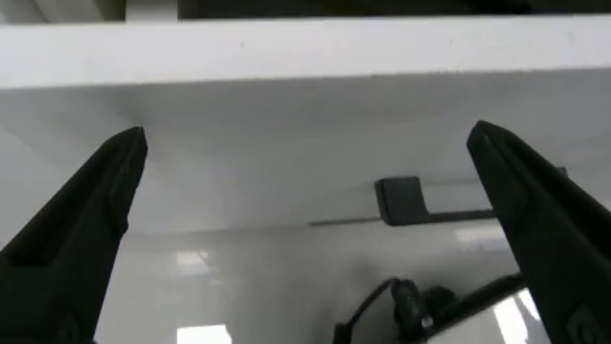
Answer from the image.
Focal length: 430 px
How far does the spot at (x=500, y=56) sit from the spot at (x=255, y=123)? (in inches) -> 2.9
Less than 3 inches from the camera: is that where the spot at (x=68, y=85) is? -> No
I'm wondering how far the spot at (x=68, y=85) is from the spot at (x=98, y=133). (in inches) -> 1.1
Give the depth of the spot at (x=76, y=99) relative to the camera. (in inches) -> 4.2
